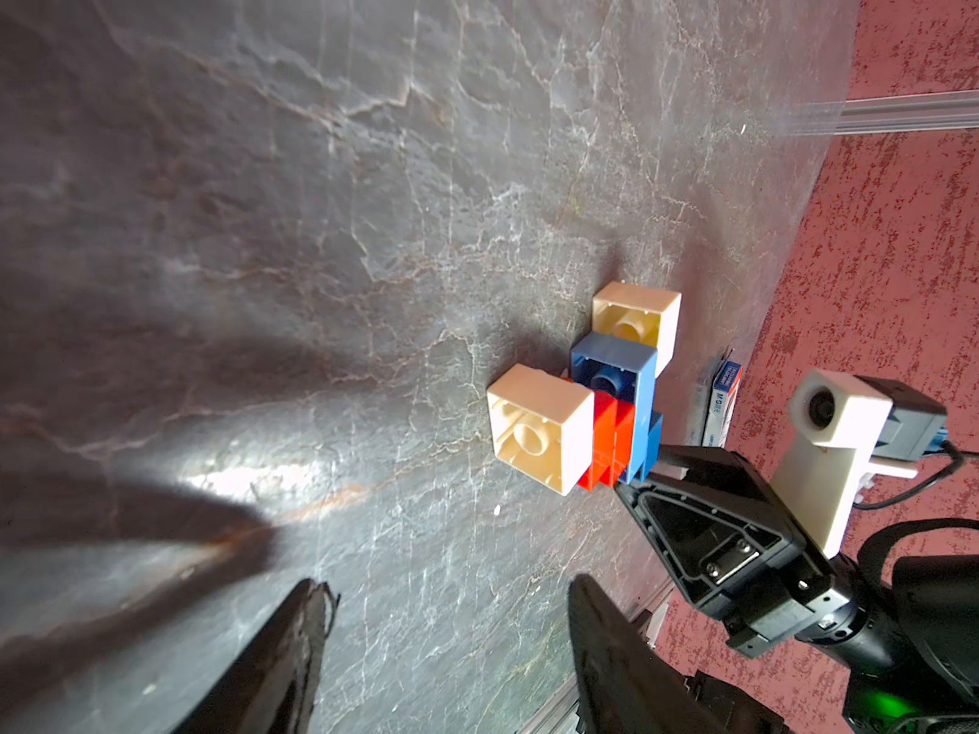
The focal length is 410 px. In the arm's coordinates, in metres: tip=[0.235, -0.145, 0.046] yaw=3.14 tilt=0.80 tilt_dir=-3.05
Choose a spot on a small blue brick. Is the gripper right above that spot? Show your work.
Small blue brick: at (615, 365)
Where the gripper would land: (355, 517)
Error right in the picture ~ 0.114 m
Error up in the picture ~ 0.016 m
Picture right, in the arm's axes = (cos(yaw), sin(yaw)) = (cos(3.14), sin(3.14)) = (-1.000, 0.002)
Picture up, in the arm's axes = (-sin(yaw), cos(yaw)) = (-0.002, -1.000)
Move = error right * picture right + error up * picture up = 0.114 * (-1.000, 0.002) + 0.016 * (-0.002, -1.000) = (-0.114, -0.016) m
Target = tip + move = (0.235, -0.145) + (-0.114, -0.016) = (0.121, -0.161) m
Length of the move = sqrt((-0.114)**2 + (-0.016)**2) = 0.115 m
Lined up (within 0.02 m)? 0.115 >= 0.02, so no
